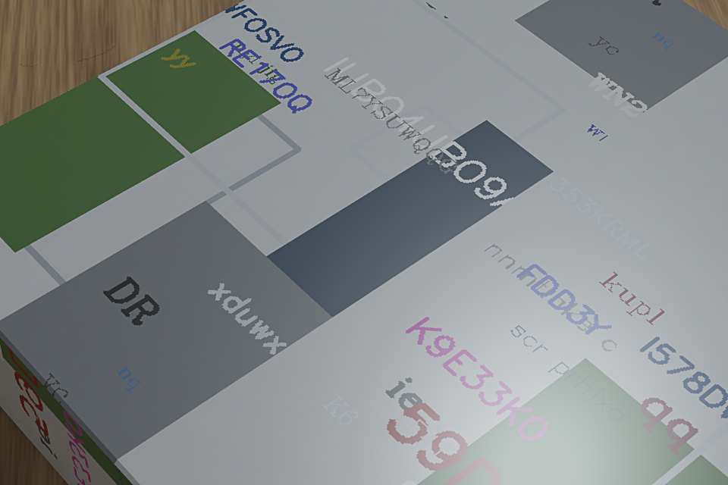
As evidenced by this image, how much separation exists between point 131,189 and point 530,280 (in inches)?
3.60

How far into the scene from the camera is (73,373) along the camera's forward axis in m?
0.307

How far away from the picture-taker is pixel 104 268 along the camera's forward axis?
326 millimetres

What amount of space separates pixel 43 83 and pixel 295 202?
0.357ft

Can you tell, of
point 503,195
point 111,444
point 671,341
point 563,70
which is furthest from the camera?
point 563,70

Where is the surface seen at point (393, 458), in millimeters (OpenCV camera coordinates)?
(6, 42, 296)

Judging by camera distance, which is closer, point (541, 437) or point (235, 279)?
point (541, 437)

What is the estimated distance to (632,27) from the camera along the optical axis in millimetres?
385

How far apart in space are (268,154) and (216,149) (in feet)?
0.040

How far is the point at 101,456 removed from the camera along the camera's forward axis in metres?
0.299

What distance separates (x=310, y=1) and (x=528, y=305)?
10.9cm

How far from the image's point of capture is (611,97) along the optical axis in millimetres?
367

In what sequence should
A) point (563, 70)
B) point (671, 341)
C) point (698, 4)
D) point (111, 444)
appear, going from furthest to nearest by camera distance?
point (698, 4), point (563, 70), point (671, 341), point (111, 444)

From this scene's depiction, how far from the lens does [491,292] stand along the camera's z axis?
1.067 feet

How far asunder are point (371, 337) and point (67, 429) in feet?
0.213

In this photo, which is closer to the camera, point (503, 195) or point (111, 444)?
point (111, 444)

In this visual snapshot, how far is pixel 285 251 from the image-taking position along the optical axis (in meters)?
0.331

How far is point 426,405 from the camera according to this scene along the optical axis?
305mm

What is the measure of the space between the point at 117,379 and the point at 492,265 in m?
0.084

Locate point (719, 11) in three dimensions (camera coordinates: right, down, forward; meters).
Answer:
(0.104, -0.068, 0.446)

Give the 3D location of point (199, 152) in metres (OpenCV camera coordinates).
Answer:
(-0.038, -0.021, 0.350)

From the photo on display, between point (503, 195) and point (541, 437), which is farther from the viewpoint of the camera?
point (503, 195)

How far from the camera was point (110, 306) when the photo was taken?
31.9cm
